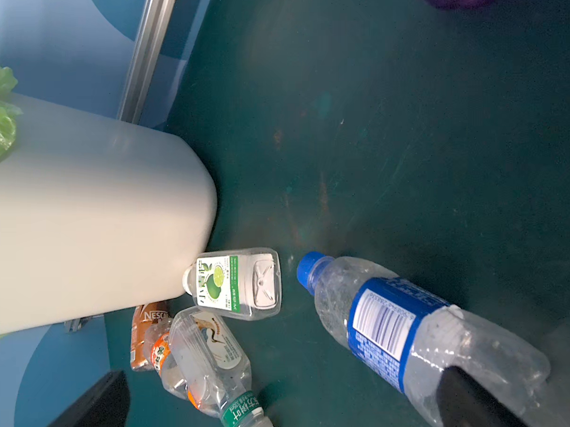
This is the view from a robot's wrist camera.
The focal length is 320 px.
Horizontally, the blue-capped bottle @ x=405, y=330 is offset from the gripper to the right.
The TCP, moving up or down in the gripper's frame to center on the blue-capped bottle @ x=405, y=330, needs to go 4 cm down.
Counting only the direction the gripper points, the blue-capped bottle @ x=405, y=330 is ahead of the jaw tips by 6 cm.
